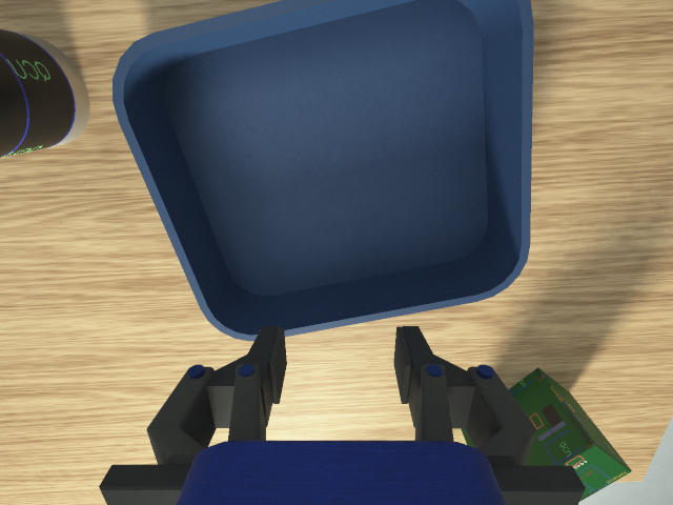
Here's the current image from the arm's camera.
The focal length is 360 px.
### Is the box at column 565, row 433 positioned to the left or right of the gripper in this frame?
[1] right [2] left
[1]

### do i go right to grab the surface at column 360, row 357?
[1] No [2] Yes
[2]

### To point the jaws dead-on at the bin at column 338, row 156, how much should they move horizontally and vertically in the gripper's frame?
[1] left 0.1 centimeters, down 4.3 centimeters [2] left 0.1 centimeters, up 4.3 centimeters
[2]

### Tell me whether the surface at column 507, row 230 is left or right of the end effector.
[1] left [2] right
[2]

### how far forward along the tool axis is the box at column 565, row 433 relative to the finger tips
[1] 5.9 centimeters [2] 8.9 centimeters
[2]

### State the distance between the gripper fingertips and the surface at column 391, row 239.
[1] 15.4 centimeters [2] 25.7 centimeters
[1]

### Up or down, and how much, to bring the fingers in line with the box at column 565, row 433 in the wrist camera picture?
[1] down 16.0 centimeters [2] up 16.0 centimeters
[1]

### Determine if the end effector, advanced 8.8 centimeters along its pointing direction, would still be short of the bin at column 338, row 156.
[1] No [2] Yes
[2]

